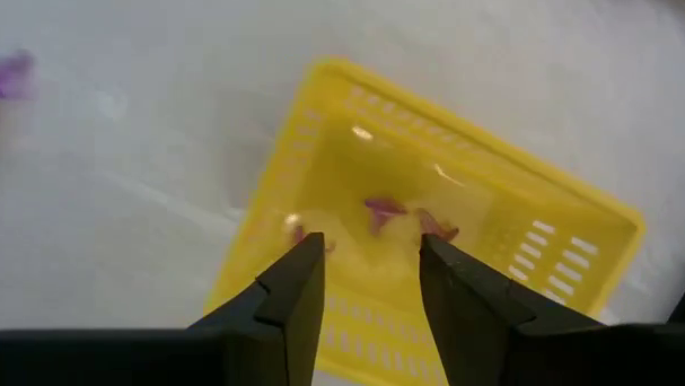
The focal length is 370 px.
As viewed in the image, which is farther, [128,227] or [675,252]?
[675,252]

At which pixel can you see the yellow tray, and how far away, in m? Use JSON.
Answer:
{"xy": [325, 194], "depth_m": 0.194}

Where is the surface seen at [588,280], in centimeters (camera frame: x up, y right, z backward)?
(-3.9, 11.0, -16.3)

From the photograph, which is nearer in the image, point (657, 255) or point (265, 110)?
point (265, 110)

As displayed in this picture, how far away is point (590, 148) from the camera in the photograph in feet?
0.67

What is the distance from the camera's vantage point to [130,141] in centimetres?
18.5

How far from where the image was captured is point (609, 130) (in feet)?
0.67

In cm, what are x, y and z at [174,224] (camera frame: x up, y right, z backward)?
(-1.6, -8.9, -19.4)

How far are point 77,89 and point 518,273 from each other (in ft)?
0.80

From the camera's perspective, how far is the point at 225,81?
183mm

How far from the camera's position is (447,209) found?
7.88 inches

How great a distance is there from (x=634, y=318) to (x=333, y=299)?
192 mm

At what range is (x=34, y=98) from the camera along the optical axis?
0.582ft

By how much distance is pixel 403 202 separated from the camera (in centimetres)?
19.8

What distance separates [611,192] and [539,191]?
72 mm

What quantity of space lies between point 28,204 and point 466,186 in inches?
8.94

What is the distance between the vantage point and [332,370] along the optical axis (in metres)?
0.15
